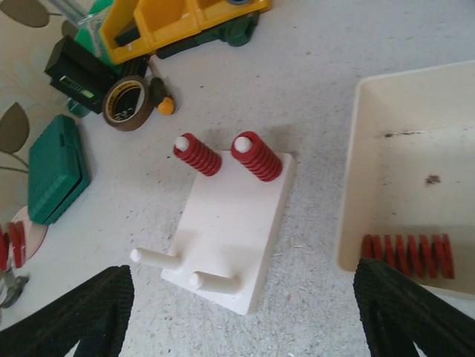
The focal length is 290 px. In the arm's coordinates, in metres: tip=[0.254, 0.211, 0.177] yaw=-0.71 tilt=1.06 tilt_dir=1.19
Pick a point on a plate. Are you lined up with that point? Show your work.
Plate: pixel (230, 230)
Going straight down, the gripper lands at: (350, 311)
Gap right in the image ~ -0.102 m
Gap up in the image ~ 0.079 m
Image right, in the arm's axes = (cos(yaw), sin(yaw)) = (cos(-0.71), sin(-0.71)) = (0.758, -0.652)
Image up, in the arm's axes = (-sin(yaw), cos(yaw)) = (0.652, 0.758)
Move = gap right * image right + gap up * image up = -0.102 * (0.758, -0.652) + 0.079 * (0.652, 0.758) = (-0.026, 0.126) m
Goal = tip + move = (0.254, 0.211) + (-0.026, 0.126) = (0.228, 0.337) m
Length of the move = sqrt((-0.026)**2 + 0.126**2) = 0.129 m
Lined up (within 0.02 m)? 0.129 >= 0.02, so no
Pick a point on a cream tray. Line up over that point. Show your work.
Cream tray: pixel (356, 186)
Going straight down, the gripper lands at: (350, 311)
Gap right in the image ~ 0.029 m
Gap up in the image ~ 0.077 m
Image right, in the arm's axes = (cos(yaw), sin(yaw)) = (cos(-0.71), sin(-0.71)) = (0.758, -0.652)
Image up, in the arm's axes = (-sin(yaw), cos(yaw)) = (0.652, 0.758)
Move = gap right * image right + gap up * image up = 0.029 * (0.758, -0.652) + 0.077 * (0.652, 0.758) = (0.072, 0.039) m
Goal = tip + move = (0.254, 0.211) + (0.072, 0.039) = (0.326, 0.250) m
Length of the move = sqrt(0.072**2 + 0.039**2) = 0.082 m
Lined up before the move (within 0.02 m)? 0.082 >= 0.02, so no
